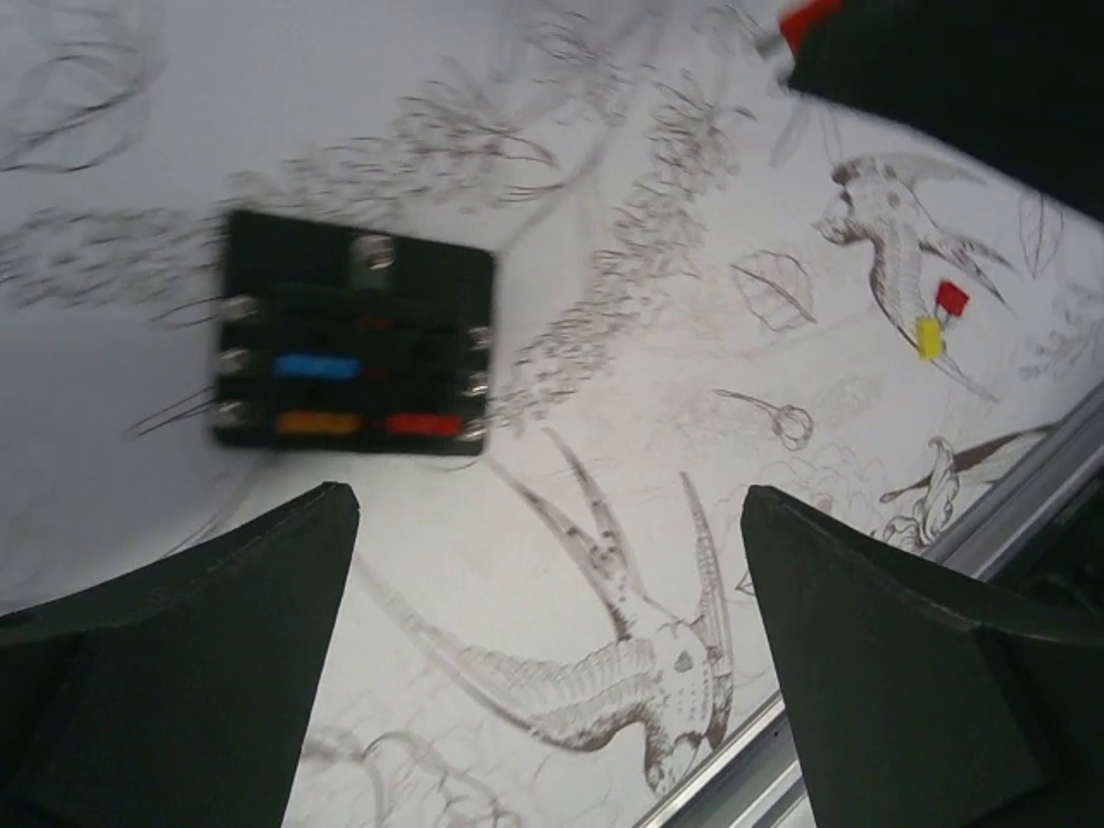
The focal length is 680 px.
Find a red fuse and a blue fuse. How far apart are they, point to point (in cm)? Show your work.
Red fuse: pixel (953, 297), depth ≈ 33.4 cm
Blue fuse: pixel (313, 366), depth ≈ 18.9 cm
Offset in the image plane ≈ 27.1 cm
Depth offset = 33.4 - 18.9 = 14.5 cm
Straight-line distance = √(offset in the image plane² + depth offset²) = √(27.1² + 14.5²) = 30.7 cm
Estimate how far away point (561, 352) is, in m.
0.247
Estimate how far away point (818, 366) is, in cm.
30.0
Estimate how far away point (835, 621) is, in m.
0.102
